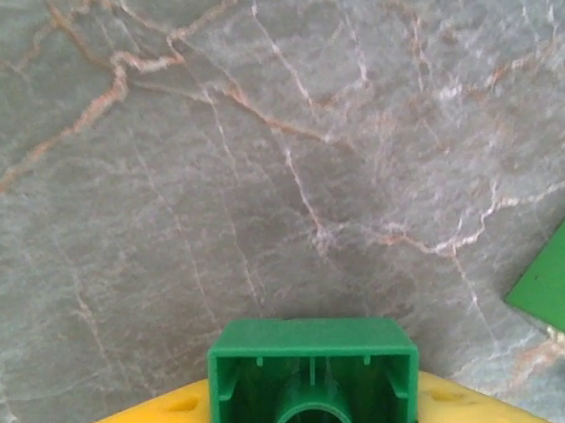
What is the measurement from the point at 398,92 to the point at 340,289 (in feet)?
0.139

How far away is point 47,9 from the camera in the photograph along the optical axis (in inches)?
3.97

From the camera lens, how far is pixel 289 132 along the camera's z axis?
0.322ft

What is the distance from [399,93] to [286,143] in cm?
2.6

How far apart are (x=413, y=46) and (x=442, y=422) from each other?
7.2 centimetres

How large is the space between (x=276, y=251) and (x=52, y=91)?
0.184 feet

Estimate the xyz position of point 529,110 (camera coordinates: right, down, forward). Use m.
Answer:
(0.051, -0.021, 0.096)

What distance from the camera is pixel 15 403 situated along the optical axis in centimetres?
9.9

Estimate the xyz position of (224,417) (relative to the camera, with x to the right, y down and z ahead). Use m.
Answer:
(-0.009, 0.032, 0.073)

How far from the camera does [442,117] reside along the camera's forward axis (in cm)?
9.7

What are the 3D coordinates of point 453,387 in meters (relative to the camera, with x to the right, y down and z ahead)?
(0.030, 0.031, 0.081)

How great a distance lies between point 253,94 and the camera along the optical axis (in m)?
0.099

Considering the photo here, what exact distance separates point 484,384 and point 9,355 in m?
0.098

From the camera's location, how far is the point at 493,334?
95mm

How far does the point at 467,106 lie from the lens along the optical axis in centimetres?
9.7

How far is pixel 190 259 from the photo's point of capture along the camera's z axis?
0.322ft

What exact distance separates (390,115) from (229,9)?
0.130 feet

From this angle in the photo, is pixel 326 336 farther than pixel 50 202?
No

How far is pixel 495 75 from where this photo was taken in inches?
3.80

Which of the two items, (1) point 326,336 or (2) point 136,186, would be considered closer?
(1) point 326,336
